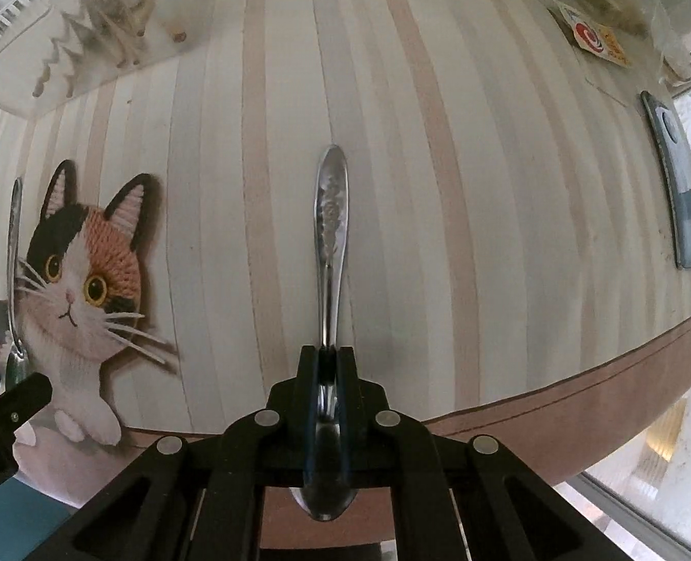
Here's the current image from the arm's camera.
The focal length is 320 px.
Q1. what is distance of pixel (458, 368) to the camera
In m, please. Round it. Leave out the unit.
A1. 0.13

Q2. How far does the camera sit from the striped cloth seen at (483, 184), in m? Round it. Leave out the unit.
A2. 0.13

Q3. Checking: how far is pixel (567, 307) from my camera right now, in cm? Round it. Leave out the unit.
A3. 14

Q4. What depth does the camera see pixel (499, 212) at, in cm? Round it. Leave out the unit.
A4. 13

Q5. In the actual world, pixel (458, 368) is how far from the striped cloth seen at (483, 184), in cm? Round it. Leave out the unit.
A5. 8

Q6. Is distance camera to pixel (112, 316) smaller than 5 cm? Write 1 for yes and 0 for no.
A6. 0

